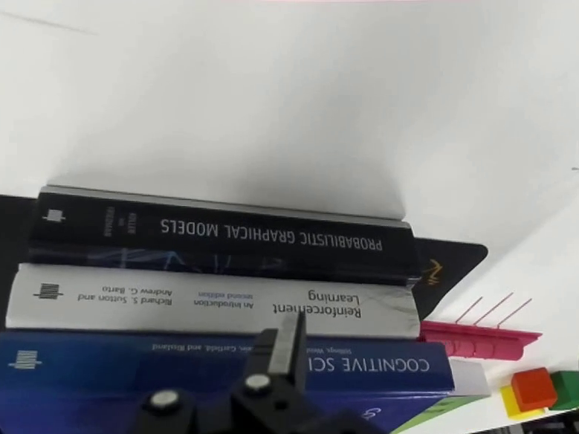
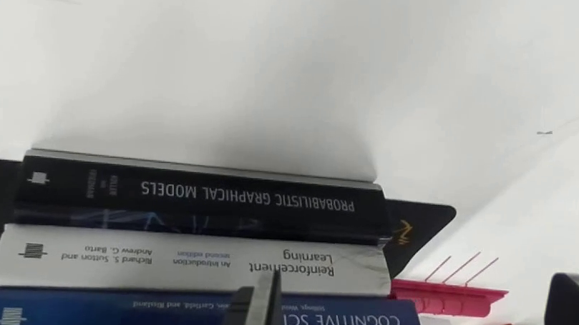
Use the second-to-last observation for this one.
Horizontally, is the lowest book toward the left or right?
left

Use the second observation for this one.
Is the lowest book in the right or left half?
left

